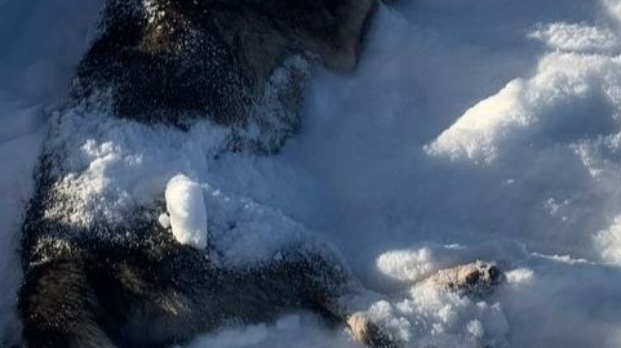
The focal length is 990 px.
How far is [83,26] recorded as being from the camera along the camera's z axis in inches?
173

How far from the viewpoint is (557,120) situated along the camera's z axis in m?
3.80

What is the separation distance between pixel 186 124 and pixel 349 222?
739 mm

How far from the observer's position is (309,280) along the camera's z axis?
3.54 meters

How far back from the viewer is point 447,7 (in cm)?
444

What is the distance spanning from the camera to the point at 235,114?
3881 millimetres

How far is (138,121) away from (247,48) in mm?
615

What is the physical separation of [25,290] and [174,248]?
1.73ft

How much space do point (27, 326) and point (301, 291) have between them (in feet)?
3.10

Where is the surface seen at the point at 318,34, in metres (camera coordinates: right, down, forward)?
(0.03, -0.61, 4.26)

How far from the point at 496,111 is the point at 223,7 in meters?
1.19

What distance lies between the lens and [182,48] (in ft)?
12.6

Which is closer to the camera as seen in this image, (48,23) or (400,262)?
(400,262)

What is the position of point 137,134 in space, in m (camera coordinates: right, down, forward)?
(-0.64, -0.15, 3.63)

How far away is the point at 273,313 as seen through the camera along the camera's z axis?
3495 millimetres

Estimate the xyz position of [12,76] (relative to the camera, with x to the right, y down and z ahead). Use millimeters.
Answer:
(-1304, -426, 4265)

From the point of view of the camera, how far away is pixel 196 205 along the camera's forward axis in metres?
3.37

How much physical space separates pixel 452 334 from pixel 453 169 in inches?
28.2

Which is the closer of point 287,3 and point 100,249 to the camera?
point 100,249

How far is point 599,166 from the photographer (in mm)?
3731
